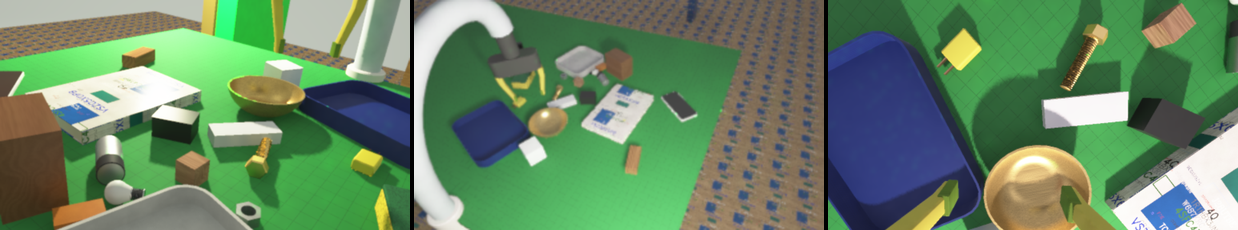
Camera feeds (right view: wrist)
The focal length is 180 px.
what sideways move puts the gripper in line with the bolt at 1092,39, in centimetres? 9.7 right
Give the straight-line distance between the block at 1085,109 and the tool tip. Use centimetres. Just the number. 15.1
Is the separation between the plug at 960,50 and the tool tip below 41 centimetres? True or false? True
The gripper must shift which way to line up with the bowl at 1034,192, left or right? right
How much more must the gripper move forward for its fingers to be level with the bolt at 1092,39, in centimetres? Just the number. 10.9
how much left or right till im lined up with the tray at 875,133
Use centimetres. 19.4 left
